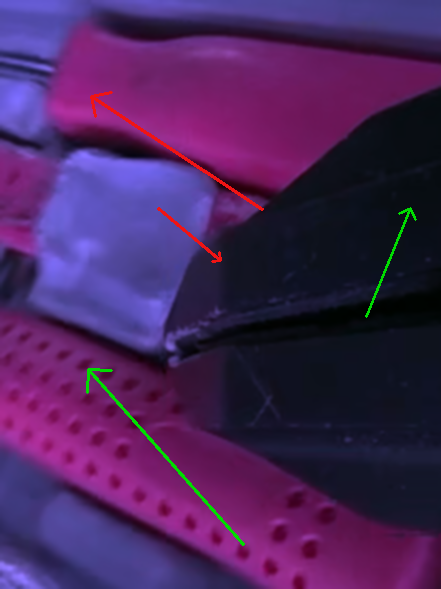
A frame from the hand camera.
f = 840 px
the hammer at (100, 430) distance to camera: 4.8 in
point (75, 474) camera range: 4.9 in
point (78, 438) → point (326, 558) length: 1.7 in
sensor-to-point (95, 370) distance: 5.1 in
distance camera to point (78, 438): 4.9 in
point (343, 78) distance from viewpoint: 4.9 in
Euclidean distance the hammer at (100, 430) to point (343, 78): 2.4 in
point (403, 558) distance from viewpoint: 3.8 in
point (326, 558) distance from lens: 4.0 in
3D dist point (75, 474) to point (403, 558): 2.0 in
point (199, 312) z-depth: 3.4 in
